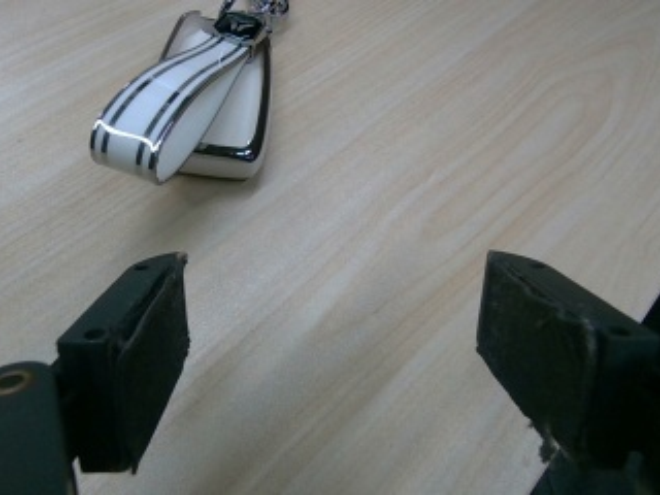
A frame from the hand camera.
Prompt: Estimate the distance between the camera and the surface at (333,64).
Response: 0.182 m.

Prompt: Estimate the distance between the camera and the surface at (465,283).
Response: 0.142 m.

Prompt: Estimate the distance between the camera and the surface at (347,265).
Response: 0.138 m.

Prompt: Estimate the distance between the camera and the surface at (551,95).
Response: 0.193 m.

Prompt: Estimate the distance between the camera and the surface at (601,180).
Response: 0.173 m.

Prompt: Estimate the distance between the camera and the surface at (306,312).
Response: 0.129 m.

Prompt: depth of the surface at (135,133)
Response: 0.107 m.

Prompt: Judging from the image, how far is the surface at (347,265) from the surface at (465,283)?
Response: 0.037 m.

